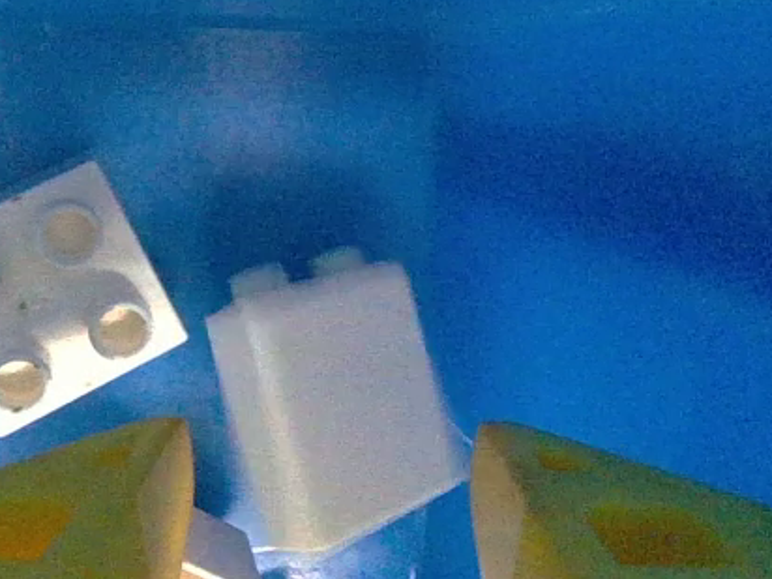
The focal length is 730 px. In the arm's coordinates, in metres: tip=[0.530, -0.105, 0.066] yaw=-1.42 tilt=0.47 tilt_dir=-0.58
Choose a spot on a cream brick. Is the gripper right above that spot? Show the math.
Cream brick: pixel (330, 400)
Going straight down, the gripper lands at: (298, 413)
Error right in the image ~ 0.005 m
Error up in the image ~ 0.001 m
Image right, in the arm's axes = (cos(yaw), sin(yaw)) = (cos(-1.42), sin(-1.42)) = (0.150, -0.989)
Image up, in the arm's axes = (-sin(yaw), cos(yaw)) = (0.989, 0.150)
Move = error right * image right + error up * image up = 0.005 * (0.150, -0.989) + 0.001 * (0.989, 0.150) = (0.002, -0.005) m
Goal = tip + move = (0.530, -0.105) + (0.002, -0.005) = (0.532, -0.110) m
Length of the move = sqrt(0.002**2 + (-0.005)**2) = 0.005 m
Lined up (within 0.02 m)? 0.005 < 0.02, so yes
